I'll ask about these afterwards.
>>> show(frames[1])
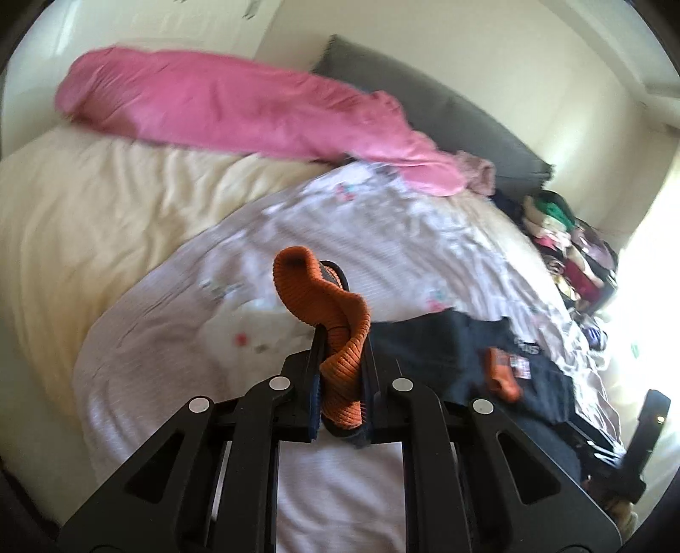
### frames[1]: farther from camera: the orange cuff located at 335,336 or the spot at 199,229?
the spot at 199,229

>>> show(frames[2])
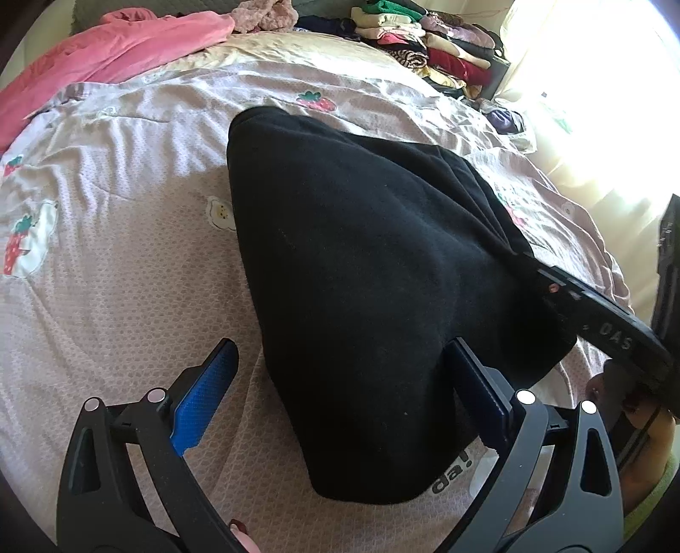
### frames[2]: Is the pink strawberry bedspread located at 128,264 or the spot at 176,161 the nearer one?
the pink strawberry bedspread located at 128,264

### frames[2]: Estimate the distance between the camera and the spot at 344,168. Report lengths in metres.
0.13 meters

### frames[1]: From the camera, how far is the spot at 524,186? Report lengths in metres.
1.72 meters

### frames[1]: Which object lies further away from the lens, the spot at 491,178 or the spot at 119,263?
the spot at 491,178

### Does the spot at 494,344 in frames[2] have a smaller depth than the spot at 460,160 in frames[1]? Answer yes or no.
yes

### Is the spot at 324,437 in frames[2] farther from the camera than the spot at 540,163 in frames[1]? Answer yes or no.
no

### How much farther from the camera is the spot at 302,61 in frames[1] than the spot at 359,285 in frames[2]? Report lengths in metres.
1.72 meters

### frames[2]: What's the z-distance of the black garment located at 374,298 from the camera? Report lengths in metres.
0.09 meters

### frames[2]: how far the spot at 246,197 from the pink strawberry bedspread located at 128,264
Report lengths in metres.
0.09 meters

